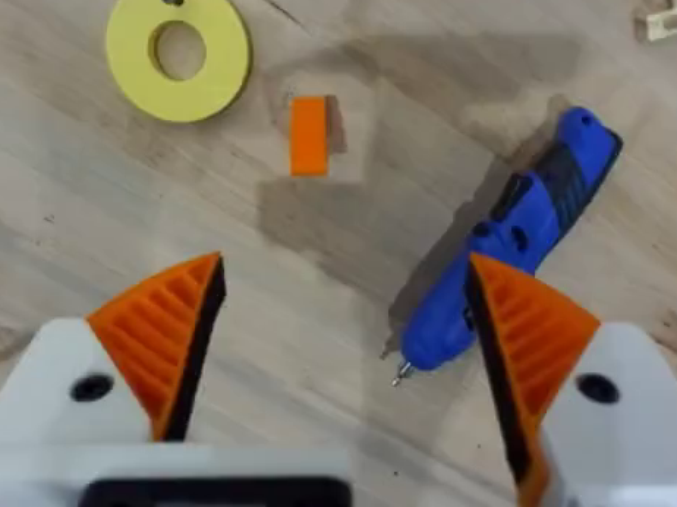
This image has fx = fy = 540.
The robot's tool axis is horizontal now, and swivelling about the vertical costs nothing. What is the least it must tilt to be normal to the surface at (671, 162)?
Approximately 90°.
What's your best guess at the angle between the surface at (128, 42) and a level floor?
Approximately 0°.
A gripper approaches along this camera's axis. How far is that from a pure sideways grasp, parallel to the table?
Approximately 72°.
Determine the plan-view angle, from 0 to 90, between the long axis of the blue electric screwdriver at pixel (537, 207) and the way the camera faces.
Approximately 39°.
